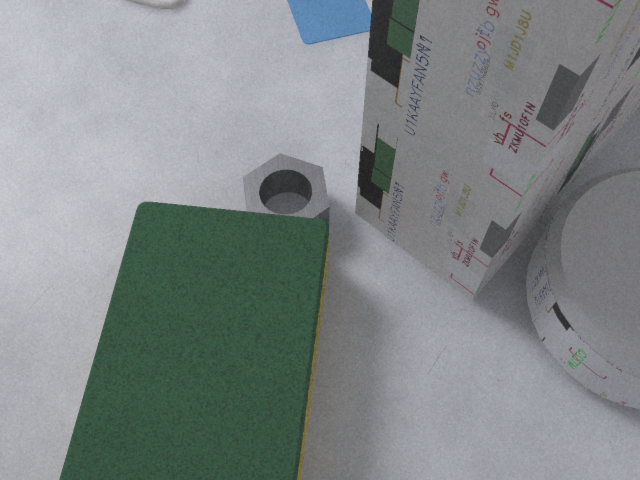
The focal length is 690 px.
Camera-to-spot at pixel (7, 367) range (inches)? -> 10.0 in.
Checking: how far is the spot at pixel (584, 381) from my camera right now (inches)? -> I'd estimate 9.6 in.
Verify: the spot at pixel (488, 156) has smaller depth from the camera than the spot at pixel (56, 33). -> yes
The spot at pixel (488, 156) from the spot at pixel (276, 221), distance (inches)? -> approx 3.3 in
The spot at pixel (58, 369) is how far from the camera (inches)? -> Approximately 10.0 in.
Give an estimate of the distance between the spot at pixel (7, 367) and the spot at pixel (584, 381). In inches, please. -> That's roughly 8.2 in.
